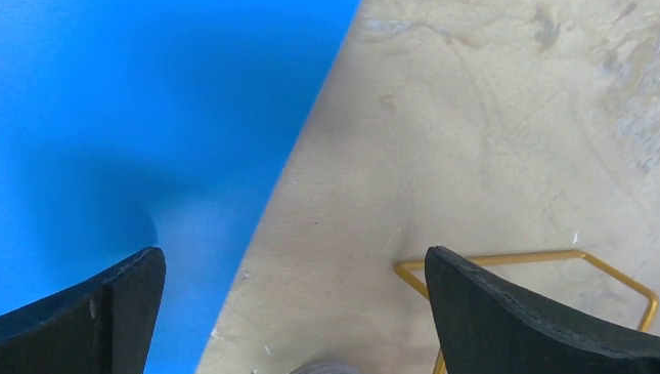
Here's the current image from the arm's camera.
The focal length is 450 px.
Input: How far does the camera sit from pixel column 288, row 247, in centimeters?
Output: Estimated at 19.4 centimeters.
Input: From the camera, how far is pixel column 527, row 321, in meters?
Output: The depth is 0.086 meters.
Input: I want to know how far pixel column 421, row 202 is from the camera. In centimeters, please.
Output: About 22.1 centimeters.
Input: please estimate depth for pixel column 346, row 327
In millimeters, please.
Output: About 223 millimeters from the camera.
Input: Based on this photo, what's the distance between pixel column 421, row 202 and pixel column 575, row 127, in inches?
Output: I'd say 4.2 inches.
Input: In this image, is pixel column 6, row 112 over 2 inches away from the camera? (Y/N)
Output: Y
